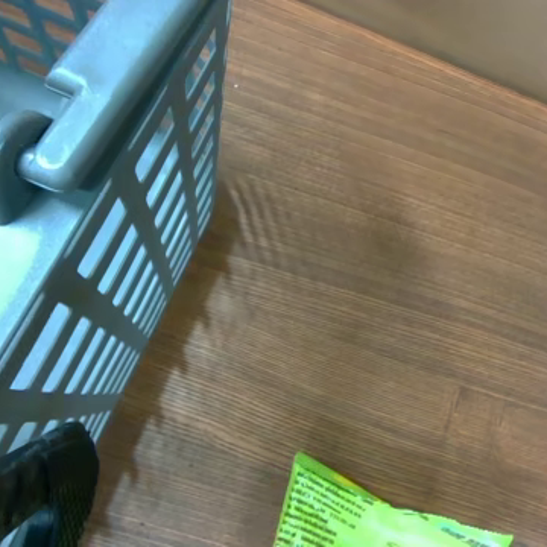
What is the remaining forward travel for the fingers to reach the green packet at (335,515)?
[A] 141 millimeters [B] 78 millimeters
[A] 141 millimeters
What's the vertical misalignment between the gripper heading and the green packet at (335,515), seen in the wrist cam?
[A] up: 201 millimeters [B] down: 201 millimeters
[B] down: 201 millimeters
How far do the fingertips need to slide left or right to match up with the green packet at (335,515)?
left: 5 millimeters
